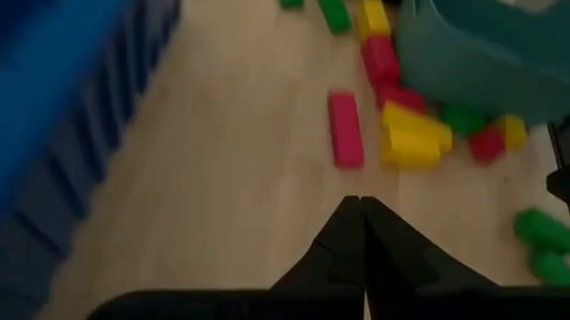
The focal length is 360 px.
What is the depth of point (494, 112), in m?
0.459
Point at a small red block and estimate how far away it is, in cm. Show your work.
Position in the image: (487, 145)
Endpoints: (471, 153), (502, 137)
Size in the image = √((502 − 471)² + (153 − 137)²) = 35 px
Actual size ≈ 4.2 cm
Distance = focal length × actual size / size in the image = 360 × 4.2 / 35 = 43.2 cm
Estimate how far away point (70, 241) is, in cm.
26.2
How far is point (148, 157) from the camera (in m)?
0.325
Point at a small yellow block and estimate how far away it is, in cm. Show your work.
Position in the image: (372, 18)
Endpoints: (356, 20), (385, 12)
Size in the image = √((385 − 356)² + (20 − 12)²) = 30 px
Actual size ≈ 4.0 cm
Distance = focal length × actual size / size in the image = 360 × 4.0 / 30 = 48.0 cm
